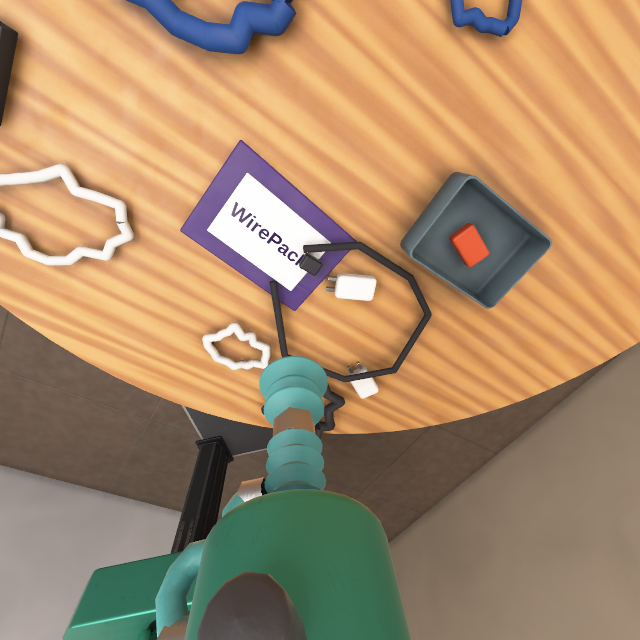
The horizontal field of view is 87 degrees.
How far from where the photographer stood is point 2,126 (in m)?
0.345

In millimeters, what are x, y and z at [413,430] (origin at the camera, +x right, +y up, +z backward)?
(467, -552, -1672)

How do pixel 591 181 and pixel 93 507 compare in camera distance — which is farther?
pixel 93 507

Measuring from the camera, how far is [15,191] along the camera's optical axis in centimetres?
37.5

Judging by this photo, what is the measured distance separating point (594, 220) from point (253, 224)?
0.450 metres

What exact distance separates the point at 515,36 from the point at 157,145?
15.41 inches

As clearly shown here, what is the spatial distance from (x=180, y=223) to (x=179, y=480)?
170.3cm

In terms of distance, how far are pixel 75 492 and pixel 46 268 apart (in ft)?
5.736

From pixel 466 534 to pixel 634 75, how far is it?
202.6 cm

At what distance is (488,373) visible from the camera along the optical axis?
0.566m

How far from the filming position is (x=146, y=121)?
1.159ft

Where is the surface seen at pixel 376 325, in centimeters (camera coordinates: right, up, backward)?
(8.5, -0.8, -50.1)

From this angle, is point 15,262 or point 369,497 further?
point 369,497

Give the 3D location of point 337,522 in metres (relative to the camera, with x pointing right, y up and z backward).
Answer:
(0.003, -0.037, -0.061)

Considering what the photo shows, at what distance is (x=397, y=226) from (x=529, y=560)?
178.0cm

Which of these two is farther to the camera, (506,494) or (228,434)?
(506,494)

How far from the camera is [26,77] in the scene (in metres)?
0.328

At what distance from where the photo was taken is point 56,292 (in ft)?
1.431

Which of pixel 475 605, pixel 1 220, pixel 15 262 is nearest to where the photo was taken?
pixel 1 220

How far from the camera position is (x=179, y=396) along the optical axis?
0.537 meters

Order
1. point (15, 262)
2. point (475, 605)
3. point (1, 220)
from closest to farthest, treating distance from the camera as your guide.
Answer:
point (1, 220) < point (15, 262) < point (475, 605)

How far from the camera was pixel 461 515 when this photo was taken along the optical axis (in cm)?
183.7

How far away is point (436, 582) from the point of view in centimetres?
178.9
